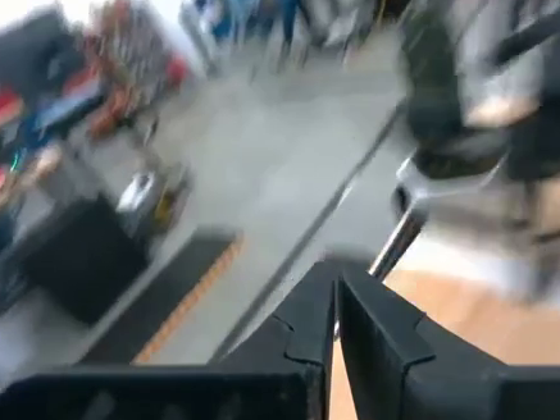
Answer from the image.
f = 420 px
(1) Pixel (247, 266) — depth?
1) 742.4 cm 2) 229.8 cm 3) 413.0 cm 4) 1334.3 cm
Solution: 2)
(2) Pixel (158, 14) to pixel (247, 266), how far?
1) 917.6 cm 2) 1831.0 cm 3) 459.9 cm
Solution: 3)
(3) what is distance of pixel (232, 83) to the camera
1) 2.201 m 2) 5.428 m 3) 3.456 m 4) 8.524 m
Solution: 2)
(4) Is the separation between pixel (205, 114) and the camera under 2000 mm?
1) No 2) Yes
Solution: 1)
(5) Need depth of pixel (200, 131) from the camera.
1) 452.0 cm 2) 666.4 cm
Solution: 1)
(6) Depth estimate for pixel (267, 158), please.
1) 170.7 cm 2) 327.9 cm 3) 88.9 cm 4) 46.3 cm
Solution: 2)
